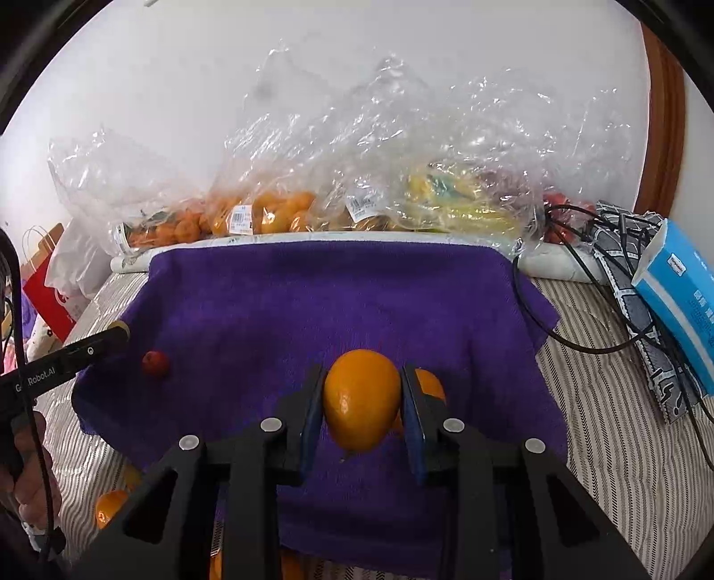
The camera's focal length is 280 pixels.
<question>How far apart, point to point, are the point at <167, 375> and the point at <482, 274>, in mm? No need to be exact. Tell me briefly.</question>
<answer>261 mm or so.</answer>
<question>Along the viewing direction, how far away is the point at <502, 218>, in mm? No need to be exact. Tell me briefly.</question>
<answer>The depth is 196 mm.</answer>
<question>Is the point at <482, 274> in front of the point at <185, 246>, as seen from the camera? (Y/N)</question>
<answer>Y</answer>
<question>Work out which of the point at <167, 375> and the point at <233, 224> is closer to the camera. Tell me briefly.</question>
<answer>The nearer one is the point at <167, 375>.</answer>
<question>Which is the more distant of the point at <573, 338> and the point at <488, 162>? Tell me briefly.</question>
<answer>The point at <488, 162>, it's more distant.</answer>
